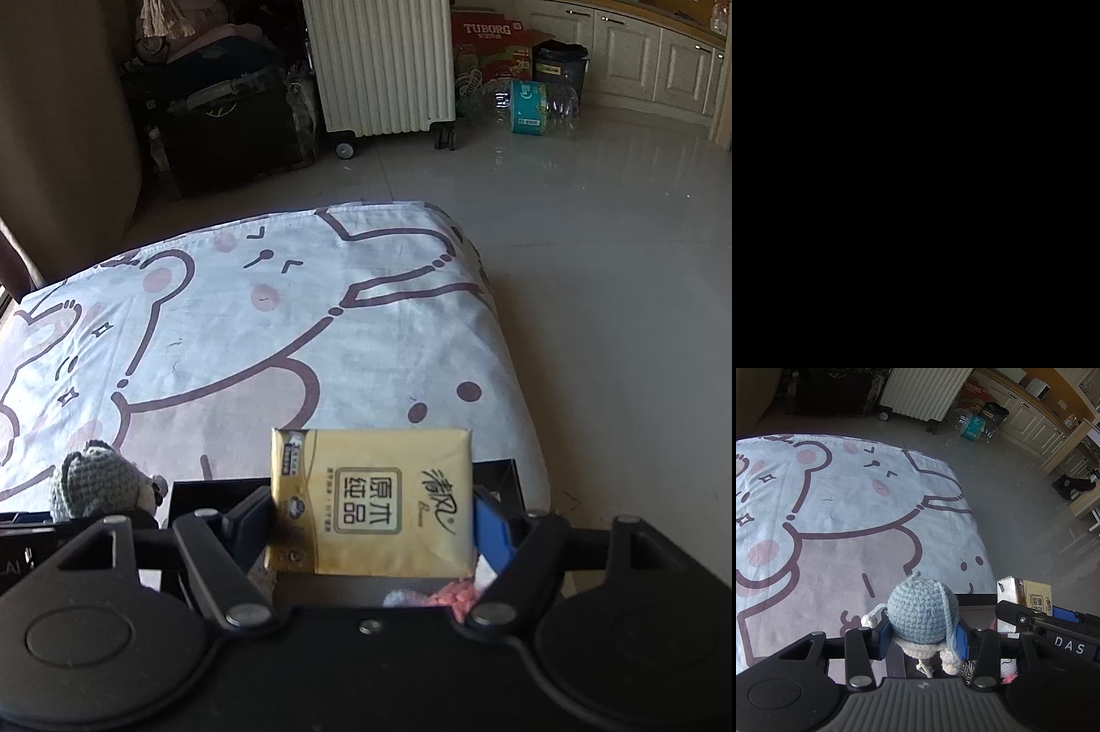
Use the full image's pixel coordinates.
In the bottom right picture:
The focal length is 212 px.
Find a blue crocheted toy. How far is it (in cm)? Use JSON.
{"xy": [921, 615], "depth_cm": 12.0}
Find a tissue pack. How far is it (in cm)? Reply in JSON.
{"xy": [1025, 595], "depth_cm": 18.1}
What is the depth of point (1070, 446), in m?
1.328
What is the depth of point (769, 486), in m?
0.273
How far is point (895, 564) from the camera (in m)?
0.307
